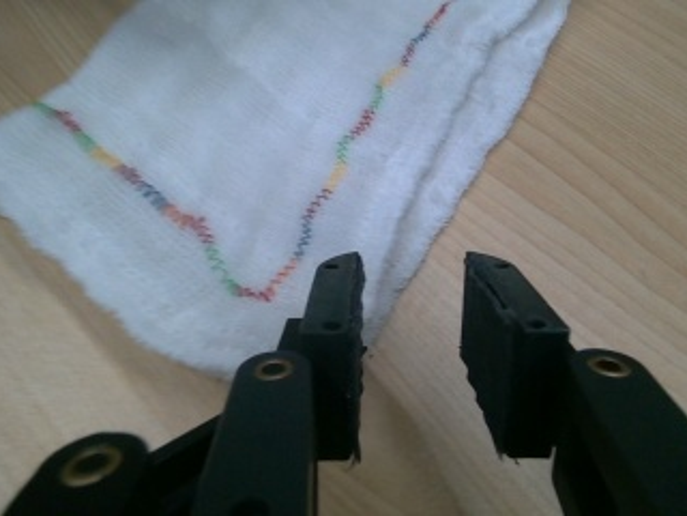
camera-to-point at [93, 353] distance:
132 mm.
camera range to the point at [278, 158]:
163 mm.
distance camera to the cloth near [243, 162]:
162 mm.
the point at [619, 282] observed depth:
152 mm.
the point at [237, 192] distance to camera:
156 mm.
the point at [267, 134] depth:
167 mm.
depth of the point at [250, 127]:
168 mm.
